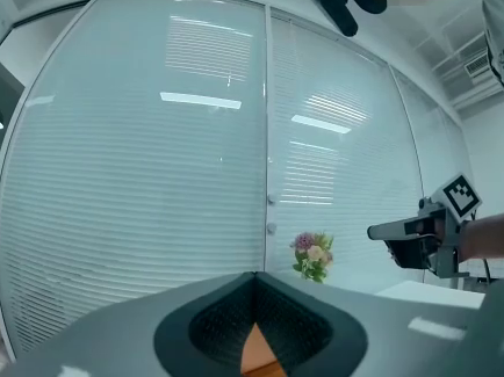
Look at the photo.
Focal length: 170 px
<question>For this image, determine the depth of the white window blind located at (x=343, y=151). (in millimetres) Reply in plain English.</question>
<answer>759 mm or so.</answer>
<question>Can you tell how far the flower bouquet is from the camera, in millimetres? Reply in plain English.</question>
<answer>Around 438 mm.</answer>
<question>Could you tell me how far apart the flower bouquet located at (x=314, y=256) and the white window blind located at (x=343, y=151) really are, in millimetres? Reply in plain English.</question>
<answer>I'd say 540 mm.</answer>
